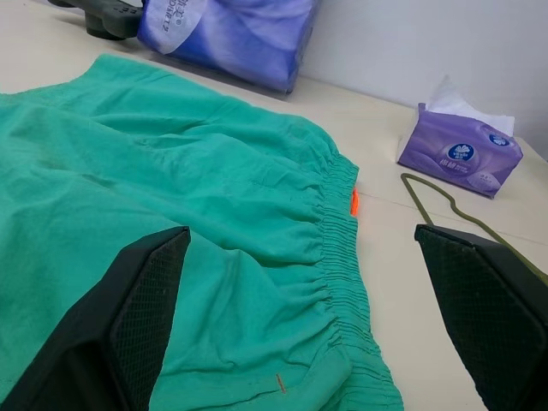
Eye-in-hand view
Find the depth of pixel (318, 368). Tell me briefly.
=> Roughly 0.173 m.
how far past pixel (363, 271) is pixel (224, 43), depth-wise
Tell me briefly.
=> That's about 0.240 m.
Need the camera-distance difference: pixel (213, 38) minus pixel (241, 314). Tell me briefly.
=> Roughly 0.302 m farther from the camera.
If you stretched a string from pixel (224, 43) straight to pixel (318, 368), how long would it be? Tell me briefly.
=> They're about 0.461 m apart.
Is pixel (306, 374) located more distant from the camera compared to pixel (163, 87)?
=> No
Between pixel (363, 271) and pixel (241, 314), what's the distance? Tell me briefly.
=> Somewhere around 0.105 m.
